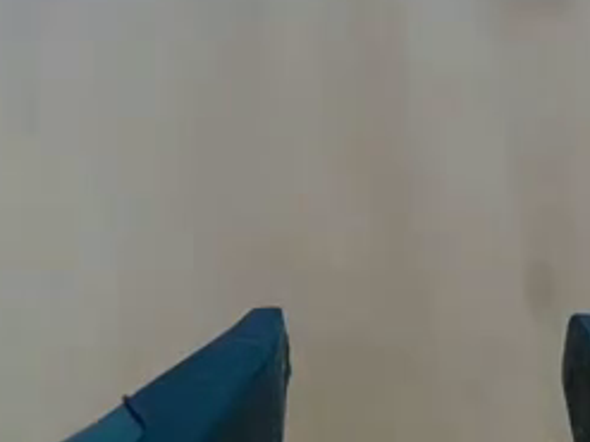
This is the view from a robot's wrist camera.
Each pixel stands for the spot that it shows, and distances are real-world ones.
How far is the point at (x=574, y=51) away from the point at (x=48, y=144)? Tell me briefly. About 23.9 cm, straight-line.
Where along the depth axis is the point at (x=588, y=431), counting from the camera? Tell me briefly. Close to 9.3 cm.
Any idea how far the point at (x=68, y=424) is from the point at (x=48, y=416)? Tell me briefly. Straight line: 0.7 cm.
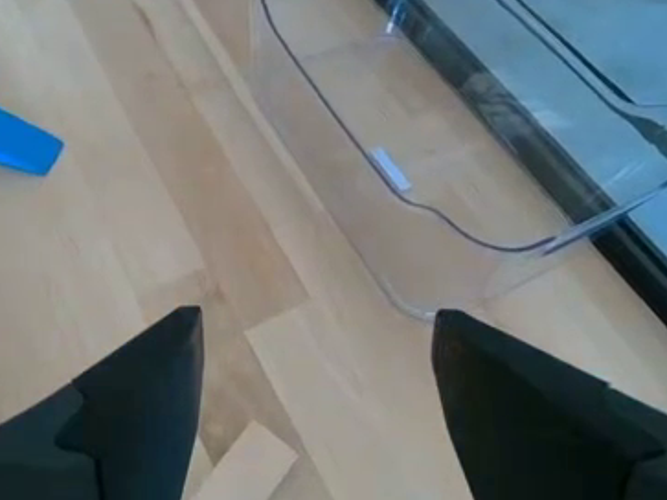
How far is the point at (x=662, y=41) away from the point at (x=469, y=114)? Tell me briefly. About 208.6 cm, straight-line.
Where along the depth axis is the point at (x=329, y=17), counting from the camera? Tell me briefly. Close to 51.8 cm.
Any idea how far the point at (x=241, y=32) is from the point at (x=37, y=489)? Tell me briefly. Straight line: 48.8 cm.
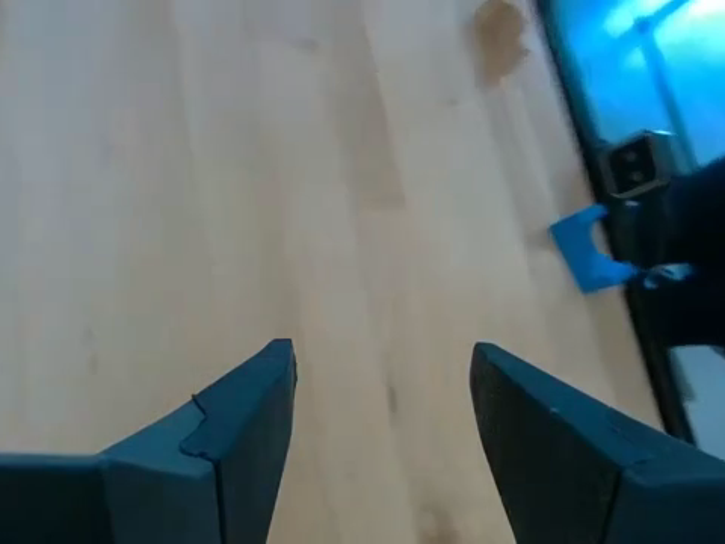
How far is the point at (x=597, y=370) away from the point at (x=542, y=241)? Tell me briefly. About 11.2 cm, straight-line.
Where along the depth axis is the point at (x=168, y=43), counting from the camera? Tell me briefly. Close to 31.5 cm.
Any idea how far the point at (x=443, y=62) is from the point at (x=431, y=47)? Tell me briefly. Straight line: 1.6 cm.
